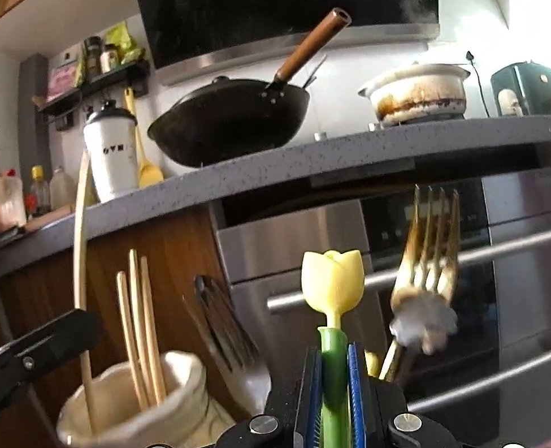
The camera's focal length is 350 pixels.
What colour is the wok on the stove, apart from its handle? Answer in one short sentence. The wok is black.
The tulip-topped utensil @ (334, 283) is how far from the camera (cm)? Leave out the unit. 14.7
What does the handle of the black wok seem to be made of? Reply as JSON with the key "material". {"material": "wood"}
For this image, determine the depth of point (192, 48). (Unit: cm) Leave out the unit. 95.3
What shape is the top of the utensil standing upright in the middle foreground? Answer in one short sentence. It is shaped like a tulip flower.
